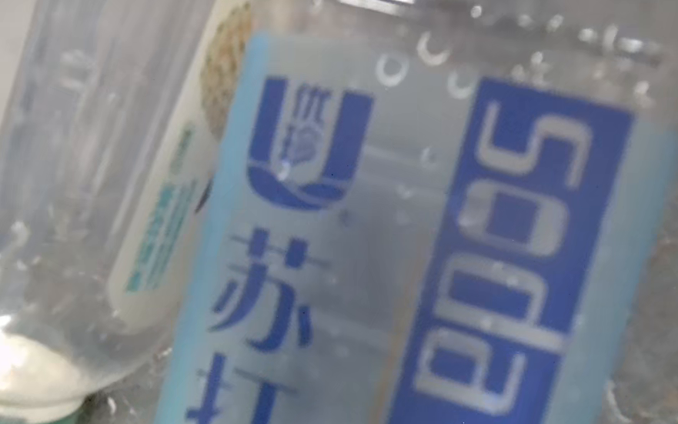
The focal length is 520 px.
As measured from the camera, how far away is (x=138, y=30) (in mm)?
74

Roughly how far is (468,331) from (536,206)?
1.4 cm

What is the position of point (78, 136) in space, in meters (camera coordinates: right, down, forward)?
(-0.039, -0.010, 0.074)

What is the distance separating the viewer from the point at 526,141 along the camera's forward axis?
0.06 m

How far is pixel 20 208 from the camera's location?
75mm

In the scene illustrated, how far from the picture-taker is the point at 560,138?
0.193 feet

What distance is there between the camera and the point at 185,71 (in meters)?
0.07

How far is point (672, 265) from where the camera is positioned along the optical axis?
0.11 metres

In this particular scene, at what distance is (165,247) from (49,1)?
0.122ft

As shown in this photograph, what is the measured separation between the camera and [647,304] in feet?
0.35

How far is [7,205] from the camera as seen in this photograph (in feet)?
0.24

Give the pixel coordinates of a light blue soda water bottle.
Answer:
(419,295)

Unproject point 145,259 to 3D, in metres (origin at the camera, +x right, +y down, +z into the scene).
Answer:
(-0.031, 0.007, 0.079)

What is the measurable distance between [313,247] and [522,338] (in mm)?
24
